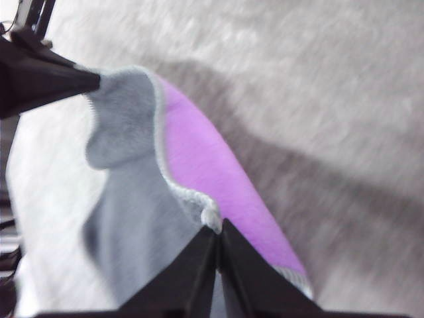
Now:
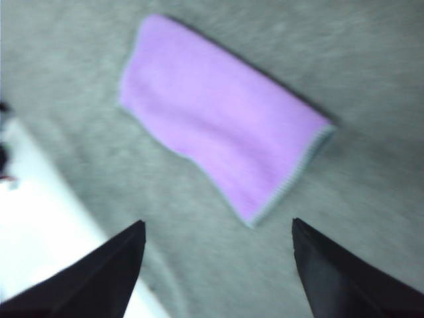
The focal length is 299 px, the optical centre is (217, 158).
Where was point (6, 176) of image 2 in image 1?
out of view
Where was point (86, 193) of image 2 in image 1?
out of view
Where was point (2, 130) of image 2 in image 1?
[14, 269]
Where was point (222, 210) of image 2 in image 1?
out of view
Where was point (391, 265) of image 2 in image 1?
out of view
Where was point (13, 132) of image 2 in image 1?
[20, 273]
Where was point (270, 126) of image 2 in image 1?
out of view
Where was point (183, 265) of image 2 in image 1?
out of view
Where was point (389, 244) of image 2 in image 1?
out of view
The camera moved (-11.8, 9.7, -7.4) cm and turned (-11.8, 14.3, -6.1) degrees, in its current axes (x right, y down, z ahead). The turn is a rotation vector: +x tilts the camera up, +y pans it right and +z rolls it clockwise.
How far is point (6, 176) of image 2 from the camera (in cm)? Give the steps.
Match in image 1: out of view, so can't triangulate
Depth ≈ 49.4 cm
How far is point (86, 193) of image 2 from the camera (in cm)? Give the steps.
Match in image 1: out of view, so can't triangulate
Depth ≈ 39.2 cm
